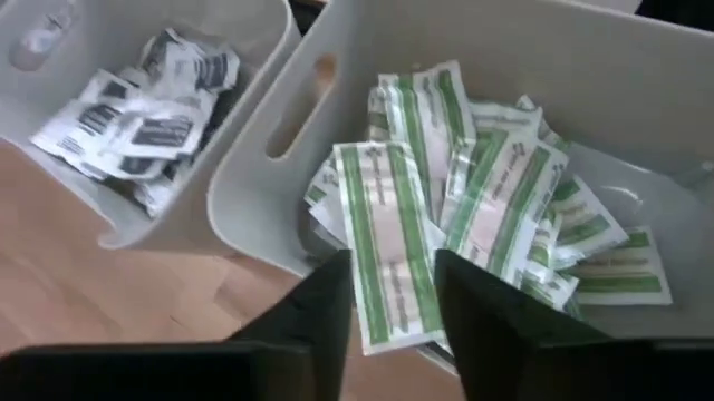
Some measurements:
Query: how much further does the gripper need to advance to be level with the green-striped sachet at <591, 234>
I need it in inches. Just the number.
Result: 1.6
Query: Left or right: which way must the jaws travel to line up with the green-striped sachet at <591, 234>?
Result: right
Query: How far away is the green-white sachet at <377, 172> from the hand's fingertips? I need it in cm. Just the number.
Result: 5.8
